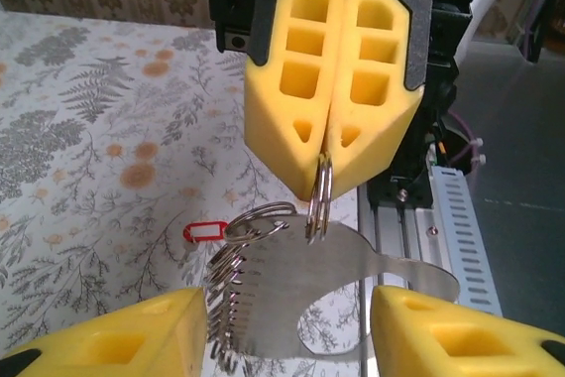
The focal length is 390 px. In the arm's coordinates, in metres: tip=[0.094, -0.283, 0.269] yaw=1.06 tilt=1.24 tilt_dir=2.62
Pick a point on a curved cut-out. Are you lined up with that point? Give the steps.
Curved cut-out: at (336, 321)
Where the gripper would land if lowered vertically: below the picture
Gap right in the picture ≈ 0.051 m
Gap up in the picture ≈ 0.101 m
Picture right, in the arm's axes = (cos(yaw), sin(yaw)) = (cos(1.06), sin(1.06)) = (0.489, 0.872)
Picture up, in the arm's axes = (-sin(yaw), cos(yaw)) = (-0.872, 0.489)
Move = gap right × picture right + gap up × picture up = 0.051 × (0.489, 0.872) + 0.101 × (-0.872, 0.489) = (-0.063, 0.094) m
Target = tip + move = (0.094, -0.283) + (-0.063, 0.094) = (0.031, -0.189) m
Length of the move = √((-0.063)² + 0.094²) = 0.113 m
Lined up (within 0.02 m)? 0.113 ≥ 0.02, so no
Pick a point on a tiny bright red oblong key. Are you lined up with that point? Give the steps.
Tiny bright red oblong key: at (204, 232)
Where the gripper would land if lowered vertically: below the picture
Gap right in the picture ≈ -0.077 m
Gap up in the picture ≈ 0.189 m
Picture right, in the arm's axes = (cos(yaw), sin(yaw)) = (cos(1.06), sin(1.06)) = (0.489, 0.872)
Picture up, in the arm's axes = (-sin(yaw), cos(yaw)) = (-0.872, 0.489)
Move = gap right × picture right + gap up × picture up = -0.077 × (0.489, 0.872) + 0.189 × (-0.872, 0.489) = (-0.202, 0.025) m
Target = tip + move = (0.094, -0.283) + (-0.202, 0.025) = (-0.108, -0.258) m
Length of the move = √((-0.202)² + 0.025²) = 0.204 m
Lined up (within 0.02 m)? 0.204 ≥ 0.02, so no
